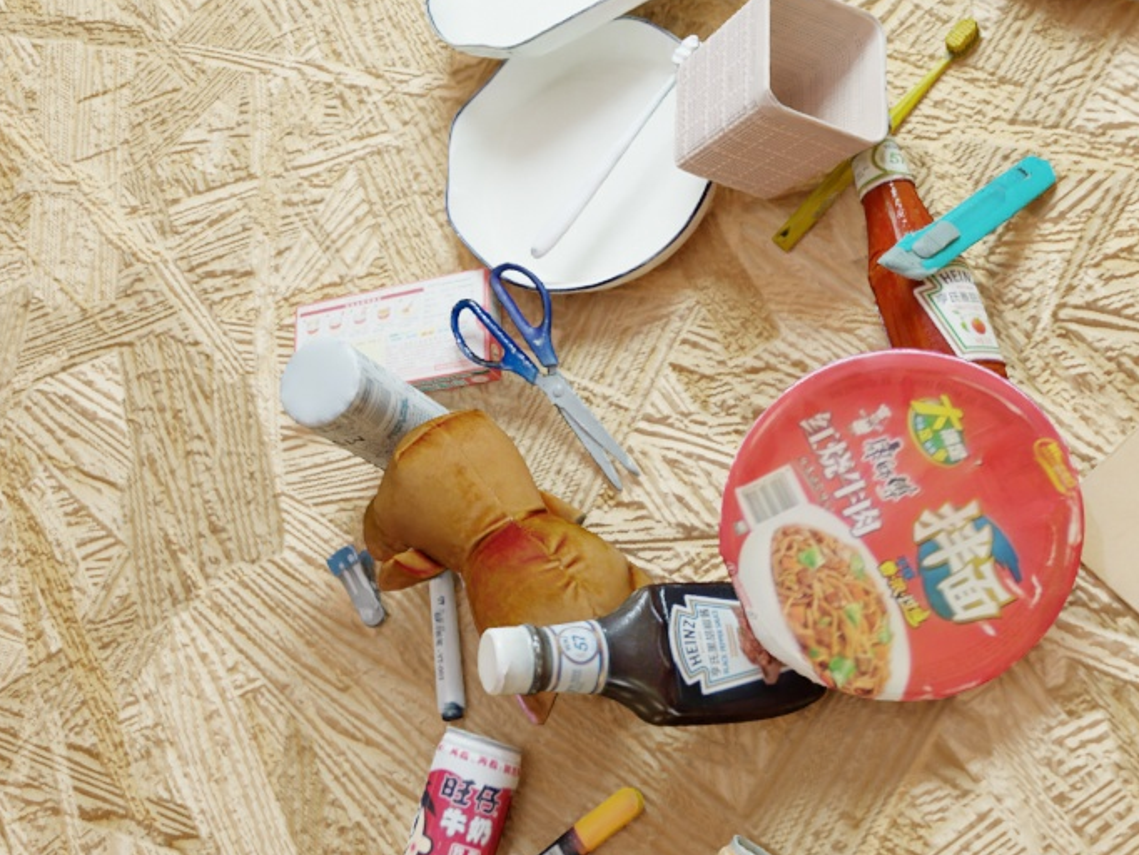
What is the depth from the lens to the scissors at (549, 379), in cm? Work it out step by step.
Edges: (463, 299), (638, 474)
True size parallel to the image plane ~ 16.2 cm
Size in the image = sqrt((638 - 463)**2 + (474 - 299)**2) = 247 px
Focal length ~ 1530 px
Distance from the camera = focal length * true size / size in the image = 1530 * 16.2 / 247 = 100.3 cm
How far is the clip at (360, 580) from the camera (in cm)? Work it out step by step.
Edges: (339, 548), (385, 619)
True size parallel to the image plane ~ 5.7 cm
Size in the image = sqrt((385 - 339)**2 + (619 - 548)**2) = 85 px
Distance from the camera = focal length * true size / size in the image = 1530 * 5.7 / 85 = 102.6 cm
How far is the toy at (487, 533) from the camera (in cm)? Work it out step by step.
Edges: (415, 429), (601, 617)
True size parallel to the image plane ~ 16.1 cm
Size in the image = sqrt((601 - 415)**2 + (617 - 429)**2) = 264 px
Distance from the camera = focal length * true size / size in the image = 1530 * 16.1 / 264 = 93.3 cm
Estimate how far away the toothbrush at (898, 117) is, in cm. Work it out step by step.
Edges: (976, 22), (781, 248)
True size parallel to the image plane ~ 19.2 cm
Size in the image = sqrt((976 - 781)**2 + (248 - 22)**2) = 298 px
Distance from the camera = focal length * true size / size in the image = 1530 * 19.2 / 298 = 98.6 cm
